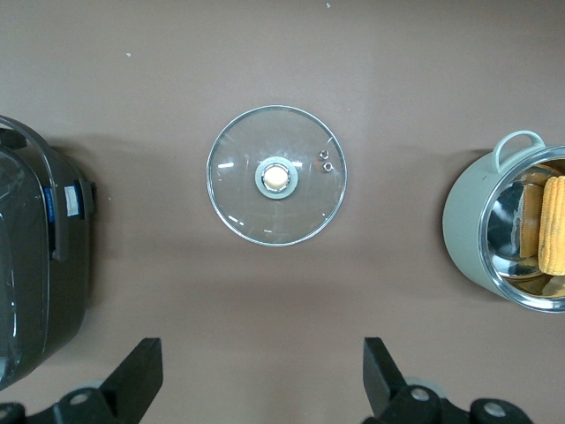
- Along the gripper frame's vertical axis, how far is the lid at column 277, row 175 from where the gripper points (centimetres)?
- Up by 9.3 cm
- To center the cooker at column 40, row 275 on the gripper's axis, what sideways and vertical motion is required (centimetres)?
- Left by 31.4 cm, down by 4.1 cm
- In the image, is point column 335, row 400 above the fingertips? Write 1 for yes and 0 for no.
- 0
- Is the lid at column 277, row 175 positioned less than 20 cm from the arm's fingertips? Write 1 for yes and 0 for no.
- 0
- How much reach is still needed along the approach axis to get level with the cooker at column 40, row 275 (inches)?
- 11.0 in
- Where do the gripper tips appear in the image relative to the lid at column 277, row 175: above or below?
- Below
